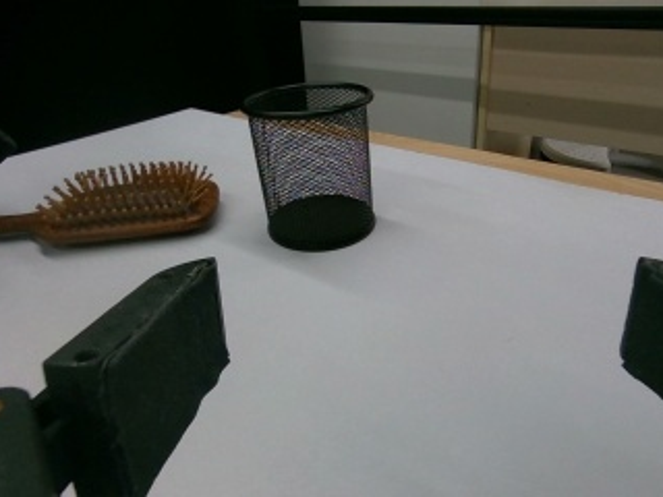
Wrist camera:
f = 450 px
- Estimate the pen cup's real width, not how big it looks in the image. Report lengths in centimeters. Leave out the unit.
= 7.7
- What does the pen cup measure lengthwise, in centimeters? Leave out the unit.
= 12.6
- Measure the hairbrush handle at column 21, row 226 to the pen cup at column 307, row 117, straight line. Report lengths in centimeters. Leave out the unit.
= 25.2
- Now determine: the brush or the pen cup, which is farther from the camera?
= brush
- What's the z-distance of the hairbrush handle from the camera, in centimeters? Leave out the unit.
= 34.6
